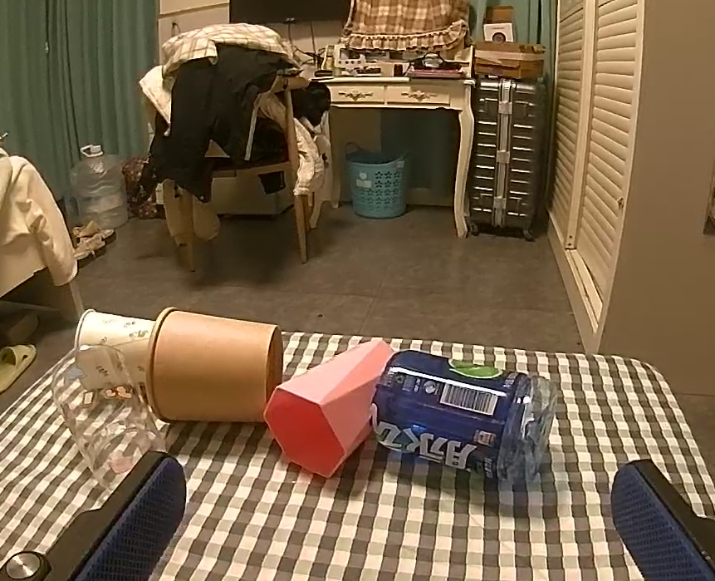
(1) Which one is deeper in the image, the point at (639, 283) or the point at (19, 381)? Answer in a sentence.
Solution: The point at (19, 381) is deeper.
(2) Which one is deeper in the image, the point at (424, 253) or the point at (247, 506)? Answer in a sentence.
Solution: The point at (424, 253) is deeper.
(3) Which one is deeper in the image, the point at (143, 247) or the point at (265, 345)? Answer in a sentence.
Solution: The point at (143, 247) is deeper.
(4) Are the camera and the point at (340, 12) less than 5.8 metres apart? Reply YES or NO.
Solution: YES
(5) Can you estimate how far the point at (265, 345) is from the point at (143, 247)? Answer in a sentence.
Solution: That's roughly 2.18 metres.
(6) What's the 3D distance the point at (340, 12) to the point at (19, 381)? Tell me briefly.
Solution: approx 2.22 metres
